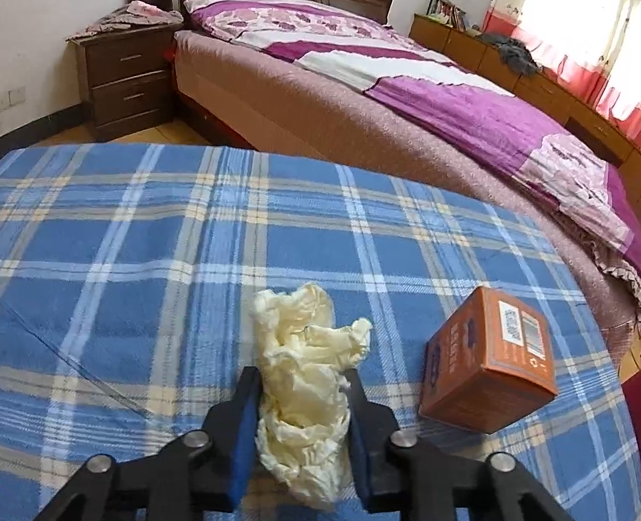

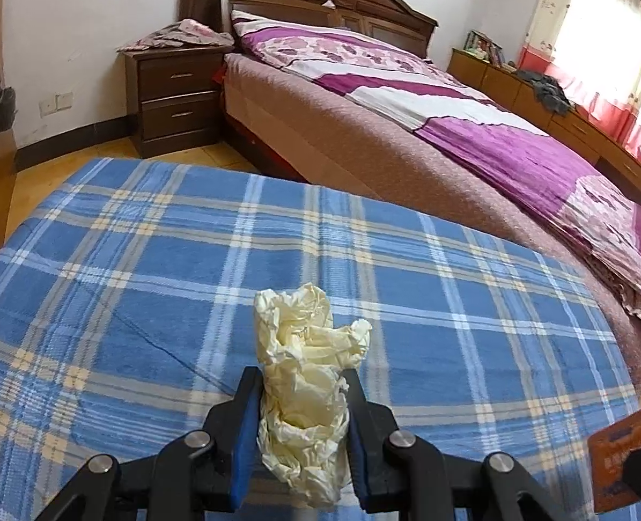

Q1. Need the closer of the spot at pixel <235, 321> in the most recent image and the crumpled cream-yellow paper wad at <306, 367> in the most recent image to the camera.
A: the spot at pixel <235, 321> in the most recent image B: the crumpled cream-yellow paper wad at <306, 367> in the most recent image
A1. B

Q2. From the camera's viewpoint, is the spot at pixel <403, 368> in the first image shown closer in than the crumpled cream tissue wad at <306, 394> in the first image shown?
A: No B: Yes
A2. A

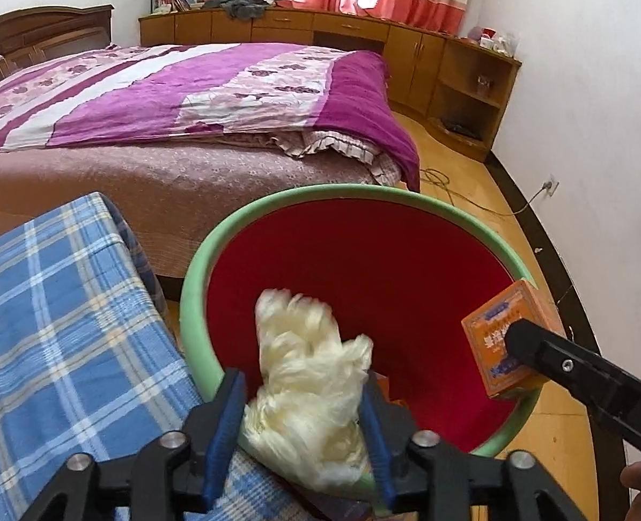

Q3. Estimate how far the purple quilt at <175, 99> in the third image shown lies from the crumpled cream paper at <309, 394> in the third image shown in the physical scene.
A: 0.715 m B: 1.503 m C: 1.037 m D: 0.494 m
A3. A

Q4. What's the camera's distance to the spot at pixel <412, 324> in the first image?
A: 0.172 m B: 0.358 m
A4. A

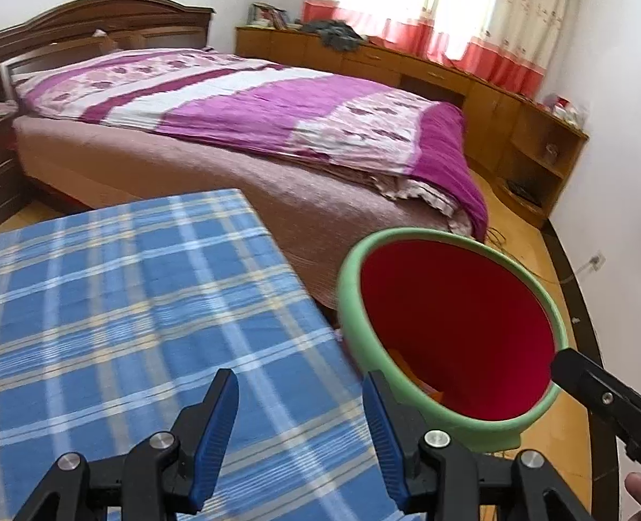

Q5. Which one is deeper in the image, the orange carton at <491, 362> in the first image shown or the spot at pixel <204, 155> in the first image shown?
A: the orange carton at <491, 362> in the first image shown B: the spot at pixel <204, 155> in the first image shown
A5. B

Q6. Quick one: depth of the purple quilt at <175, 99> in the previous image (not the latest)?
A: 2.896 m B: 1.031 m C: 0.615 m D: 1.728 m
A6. C

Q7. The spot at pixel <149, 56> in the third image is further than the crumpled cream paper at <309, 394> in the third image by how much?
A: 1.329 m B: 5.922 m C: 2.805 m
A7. A

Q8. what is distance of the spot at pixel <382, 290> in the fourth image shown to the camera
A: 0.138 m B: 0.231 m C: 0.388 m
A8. C

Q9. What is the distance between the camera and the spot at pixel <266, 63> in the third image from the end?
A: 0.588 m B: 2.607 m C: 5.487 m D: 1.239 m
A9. D

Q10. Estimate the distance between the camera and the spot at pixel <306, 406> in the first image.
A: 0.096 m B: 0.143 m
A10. A

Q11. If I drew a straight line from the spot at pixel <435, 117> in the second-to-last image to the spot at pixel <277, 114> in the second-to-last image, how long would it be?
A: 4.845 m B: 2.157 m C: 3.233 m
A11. B

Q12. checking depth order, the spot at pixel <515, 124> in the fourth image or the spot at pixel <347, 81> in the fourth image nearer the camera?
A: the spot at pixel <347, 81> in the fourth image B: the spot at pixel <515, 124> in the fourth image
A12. A

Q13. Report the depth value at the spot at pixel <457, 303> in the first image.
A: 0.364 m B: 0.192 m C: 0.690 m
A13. B

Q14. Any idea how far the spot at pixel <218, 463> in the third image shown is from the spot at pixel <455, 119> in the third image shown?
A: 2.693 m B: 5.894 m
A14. A

